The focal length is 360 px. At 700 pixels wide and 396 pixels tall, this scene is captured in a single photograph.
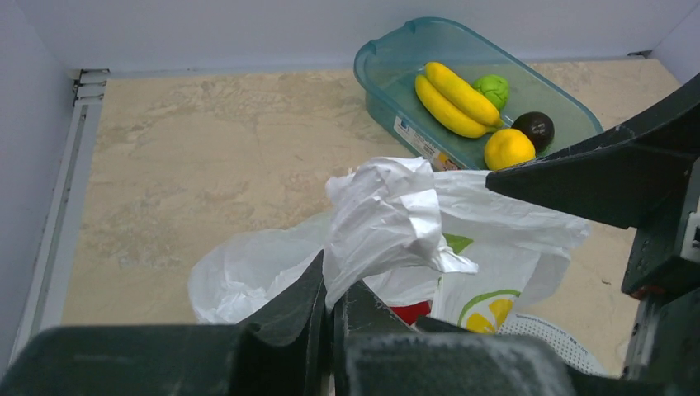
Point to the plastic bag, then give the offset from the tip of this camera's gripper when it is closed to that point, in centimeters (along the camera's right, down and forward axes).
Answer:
(388, 210), offset (1.7, -2.2, -5.4)

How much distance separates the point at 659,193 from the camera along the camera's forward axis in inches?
6.14

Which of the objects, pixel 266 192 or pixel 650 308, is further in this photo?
pixel 266 192

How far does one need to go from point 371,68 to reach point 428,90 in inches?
4.06

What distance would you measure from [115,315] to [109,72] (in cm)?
41.7

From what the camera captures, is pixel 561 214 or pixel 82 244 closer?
pixel 561 214

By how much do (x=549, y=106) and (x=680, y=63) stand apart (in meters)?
0.462

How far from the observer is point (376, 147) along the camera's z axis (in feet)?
1.821

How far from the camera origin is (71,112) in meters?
0.558

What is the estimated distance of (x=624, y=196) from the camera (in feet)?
0.548

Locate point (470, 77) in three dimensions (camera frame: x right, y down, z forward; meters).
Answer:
(0.204, -0.218, 0.626)

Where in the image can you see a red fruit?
[413, 313]

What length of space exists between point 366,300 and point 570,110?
0.584 meters

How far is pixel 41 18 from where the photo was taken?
1.637 ft

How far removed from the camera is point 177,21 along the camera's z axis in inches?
21.23

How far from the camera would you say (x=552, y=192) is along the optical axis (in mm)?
189

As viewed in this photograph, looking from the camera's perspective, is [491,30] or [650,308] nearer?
[650,308]

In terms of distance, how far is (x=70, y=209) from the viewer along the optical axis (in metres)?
0.457

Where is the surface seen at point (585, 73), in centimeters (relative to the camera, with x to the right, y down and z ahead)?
(47.6, -26.5, 72.6)
